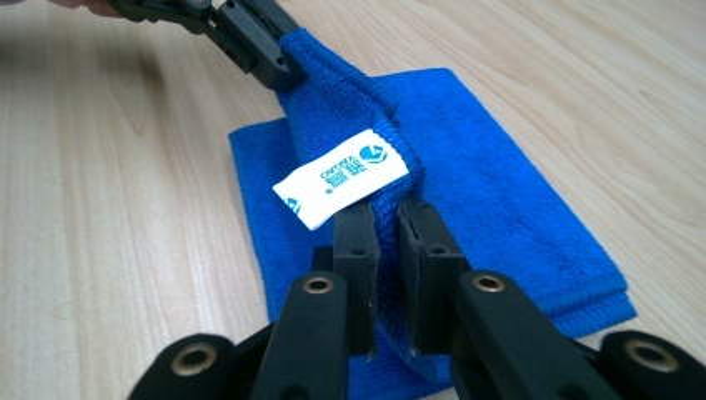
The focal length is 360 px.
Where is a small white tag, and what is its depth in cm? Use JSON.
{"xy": [363, 164], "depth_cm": 9.4}
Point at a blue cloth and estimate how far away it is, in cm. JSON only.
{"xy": [523, 237], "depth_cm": 15.8}
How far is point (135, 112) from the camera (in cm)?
21.7
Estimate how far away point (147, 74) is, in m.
0.238
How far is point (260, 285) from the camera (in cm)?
15.6
